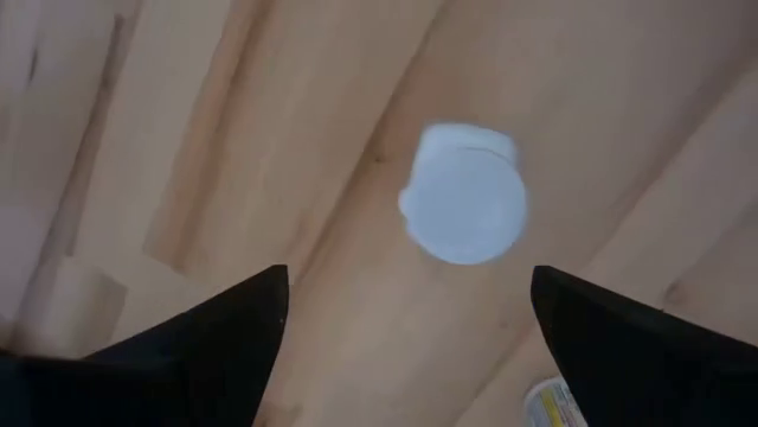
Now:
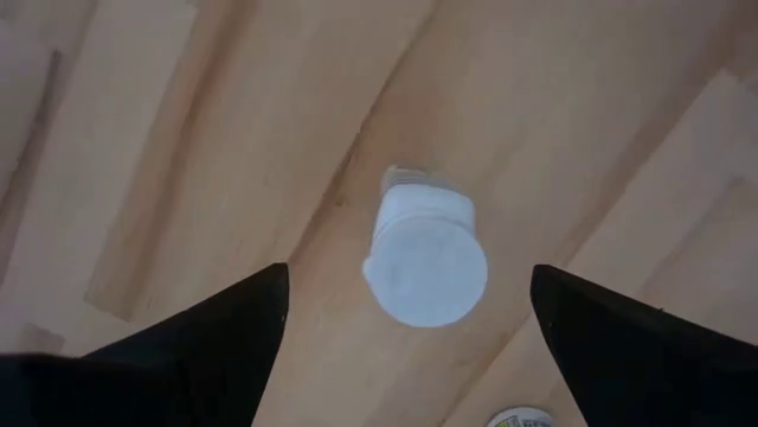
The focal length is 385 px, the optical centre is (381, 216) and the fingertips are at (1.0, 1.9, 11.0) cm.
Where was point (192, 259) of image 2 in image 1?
[238, 216]
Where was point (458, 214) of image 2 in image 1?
[498, 149]
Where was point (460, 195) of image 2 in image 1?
[501, 135]
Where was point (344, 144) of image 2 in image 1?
[381, 102]
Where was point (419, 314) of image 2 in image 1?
[458, 249]
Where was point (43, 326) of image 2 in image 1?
[109, 274]
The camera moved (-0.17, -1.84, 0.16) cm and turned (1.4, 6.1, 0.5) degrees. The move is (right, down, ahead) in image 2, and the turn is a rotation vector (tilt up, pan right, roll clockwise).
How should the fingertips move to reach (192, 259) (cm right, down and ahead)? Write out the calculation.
In image 1: (238, 216)
Lens distortion: small
With the camera's turn undone = (238, 216) rotated by (-1.4, -6.1, -0.5) degrees = (189, 227)
Parallax in y = 227 - 259 = -32 px
Pixels from centre = 227 - 216 = 11 px
Depth = (focal length * move down - pixels from centre * move ahead) / parallax = (385 * (-1.84) - 11 * 0.16) / (-32) = (-708.4 - 1.76) / (-32) = -710.16 / (-32) = 22.2 cm
Right of the camera = (x - centre x) * depth / focal length = (192 - 381) * 22.2 / 385 = -10.9 cm
Down from the camera = (y - centre y) * depth / focal length = (259 - 216) * 22.2 / 385 = 2.5 cm
Offset = (right, down, depth) - fingertips = (-10.9, 2.5, 22.2) - (1.0, 1.9, 11.0) = (-11.9, 0.6, 11.2) cm
Would closing now pinch that exact spot? no
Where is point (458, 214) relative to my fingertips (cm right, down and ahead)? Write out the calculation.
In image 1: (498, 149)
Lens distortion: small
With the camera's turn undone = (498, 149) rotated by (-1.4, -6.1, -0.5) degrees = (454, 159)
Parallax in y = 159 - 214 = -55 px
Pixels from centre = 159 - 216 = -57 px
Depth = (focal length * move down - pixels from centre * move ahead) / parallax = (385 * (-1.84) - (-57) * 0.16) / (-55) = (-708.4 - (-9.12)) / (-55) = -699.28 / (-55) = 12.7 cm
Right of the camera = (x - centre x) * depth / focal length = (458 - 381) * 12.7 / 385 = 2.5 cm
Down from the camera = (y - centre y) * depth / focal length = (214 - 216) * 12.7 / 385 = -0.1 cm
Offset = (right, down, depth) - fingertips = (2.5, -0.1, 12.7) - (1.0, 1.9, 11.0) = (1.5, -2.0, 1.7) cm
Would closing now pinch that exact spot? no
